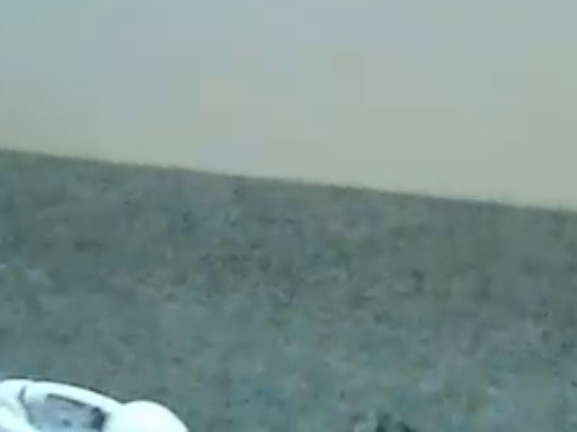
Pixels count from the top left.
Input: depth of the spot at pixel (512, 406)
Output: Roughly 336 millimeters
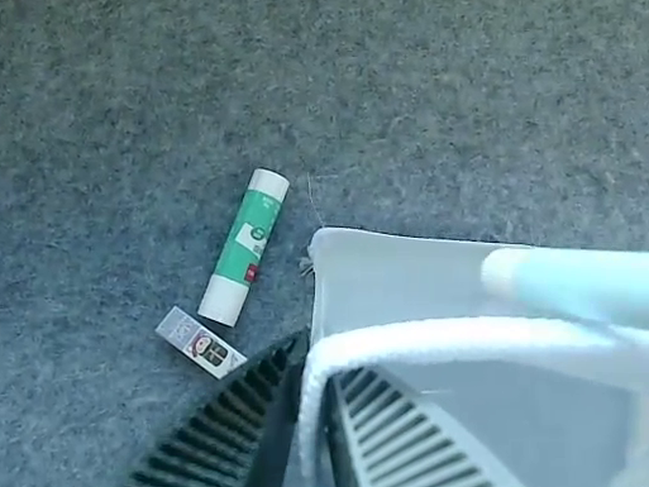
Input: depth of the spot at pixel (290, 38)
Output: Roughly 315 millimeters
